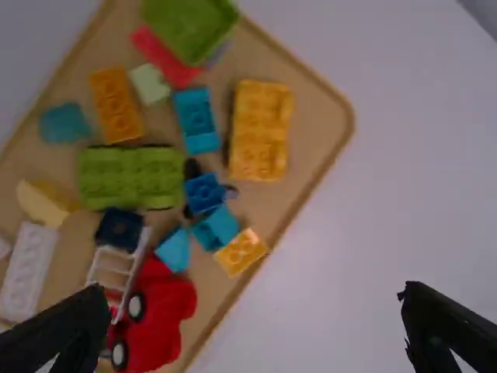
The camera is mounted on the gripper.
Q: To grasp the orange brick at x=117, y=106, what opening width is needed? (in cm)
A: 4 centimetres.
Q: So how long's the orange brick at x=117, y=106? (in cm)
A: 6 centimetres.
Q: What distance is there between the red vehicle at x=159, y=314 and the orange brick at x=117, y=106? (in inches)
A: 8 inches.
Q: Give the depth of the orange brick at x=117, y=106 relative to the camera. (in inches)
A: 11 inches.
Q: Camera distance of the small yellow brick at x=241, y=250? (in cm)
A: 30 centimetres.
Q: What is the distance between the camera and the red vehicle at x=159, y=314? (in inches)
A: 11 inches.
